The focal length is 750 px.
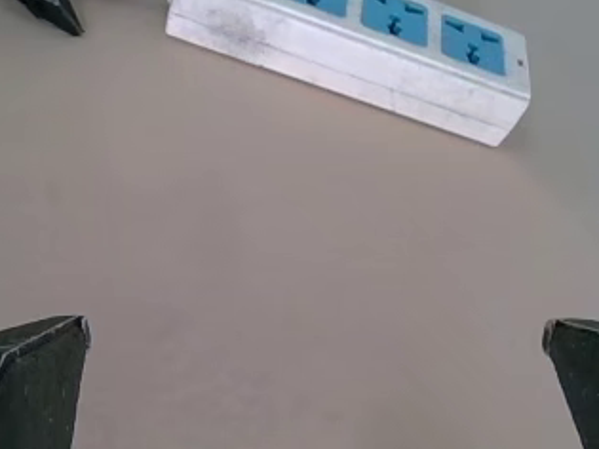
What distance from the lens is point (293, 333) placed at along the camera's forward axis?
29.2cm

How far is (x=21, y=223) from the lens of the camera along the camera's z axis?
27.5 cm

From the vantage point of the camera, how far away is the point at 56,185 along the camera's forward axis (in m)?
0.290

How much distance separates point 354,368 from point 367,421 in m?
0.022

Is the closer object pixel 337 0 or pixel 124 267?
pixel 124 267

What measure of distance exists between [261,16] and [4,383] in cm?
30.1

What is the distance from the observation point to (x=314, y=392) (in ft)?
0.914

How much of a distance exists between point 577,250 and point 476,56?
0.359 ft

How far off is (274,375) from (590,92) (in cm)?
30.5

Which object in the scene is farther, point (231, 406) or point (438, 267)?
point (438, 267)

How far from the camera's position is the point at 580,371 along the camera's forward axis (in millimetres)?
96

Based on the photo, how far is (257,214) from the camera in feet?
1.054

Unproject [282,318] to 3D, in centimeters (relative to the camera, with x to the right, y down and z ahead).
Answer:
(-0.7, 3.7, 29.4)

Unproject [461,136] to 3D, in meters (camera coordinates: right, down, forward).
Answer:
(0.085, -0.047, 0.407)

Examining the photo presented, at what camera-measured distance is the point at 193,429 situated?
0.253m

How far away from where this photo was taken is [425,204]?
0.364 metres

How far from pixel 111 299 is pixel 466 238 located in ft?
0.571

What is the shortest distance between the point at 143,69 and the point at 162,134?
0.129 feet

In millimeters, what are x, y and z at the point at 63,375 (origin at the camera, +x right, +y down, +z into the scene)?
(-30, 19, 94)

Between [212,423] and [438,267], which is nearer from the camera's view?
[212,423]

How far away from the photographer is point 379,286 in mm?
322
